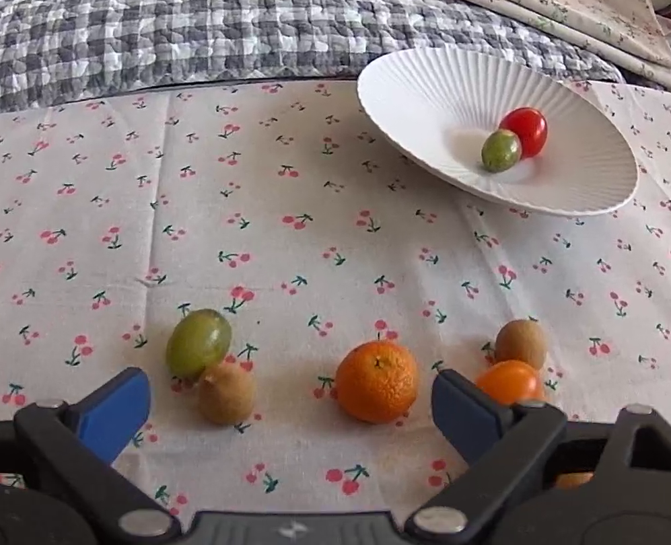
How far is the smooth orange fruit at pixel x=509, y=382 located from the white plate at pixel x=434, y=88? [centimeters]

Close to 26.4cm.

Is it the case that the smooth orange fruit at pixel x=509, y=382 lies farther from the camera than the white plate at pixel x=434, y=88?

no

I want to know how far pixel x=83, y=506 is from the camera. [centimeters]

Its depth is about 6.2cm.

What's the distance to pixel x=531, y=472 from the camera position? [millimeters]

Its depth is about 76mm.

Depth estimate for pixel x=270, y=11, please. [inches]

16.0in, roughly.

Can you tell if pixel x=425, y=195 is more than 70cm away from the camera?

no

